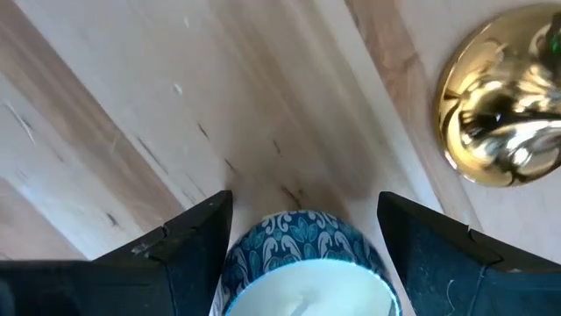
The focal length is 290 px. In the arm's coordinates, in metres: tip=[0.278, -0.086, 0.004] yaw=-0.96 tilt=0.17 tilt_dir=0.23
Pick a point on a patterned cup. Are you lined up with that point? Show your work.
Patterned cup: at (306, 262)
Going straight down, the gripper lands at: (308, 210)
Gap right in the image ~ -0.006 m
Gap up in the image ~ -0.005 m
Image right, in the arm's axes = (cos(yaw), sin(yaw)) = (cos(-0.96), sin(-0.96)) = (0.574, -0.819)
Image up, in the arm's axes = (-sin(yaw), cos(yaw)) = (0.819, 0.574)
Move = gap right * image right + gap up * image up = -0.006 * (0.574, -0.819) + (-0.005) * (0.819, 0.574) = (-0.008, 0.002) m
New position = tip + move = (0.278, -0.086) + (-0.008, 0.002) = (0.270, -0.084) m
Length of the move = sqrt((-0.008)**2 + 0.002**2) = 0.008 m
Lined up (within 0.02 m)? 0.008 < 0.02, so yes
